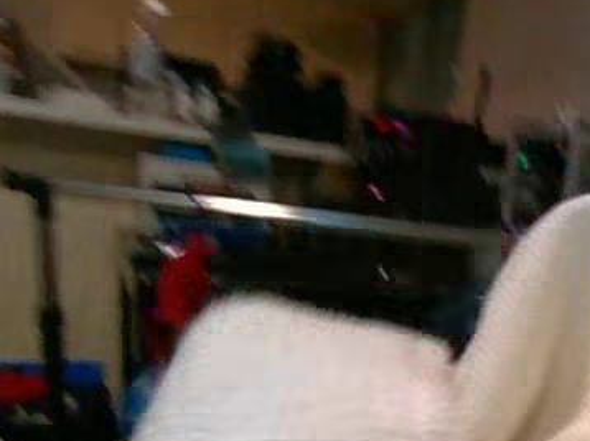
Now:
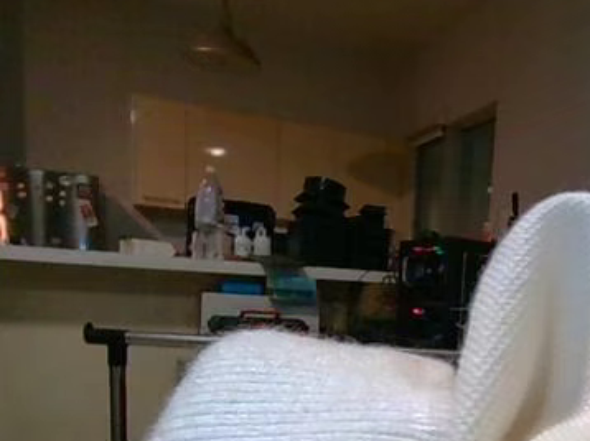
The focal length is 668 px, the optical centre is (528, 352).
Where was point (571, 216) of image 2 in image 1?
moved
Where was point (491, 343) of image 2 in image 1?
moved
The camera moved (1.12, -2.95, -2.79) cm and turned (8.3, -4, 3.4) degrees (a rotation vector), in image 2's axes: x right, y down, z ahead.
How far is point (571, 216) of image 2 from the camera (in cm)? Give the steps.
Same point in image 1: it moved, so can't triangulate
Depth ≈ 7.5 cm
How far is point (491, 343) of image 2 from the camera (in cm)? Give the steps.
Same point in image 1: it moved, so can't triangulate
Depth ≈ 7.1 cm
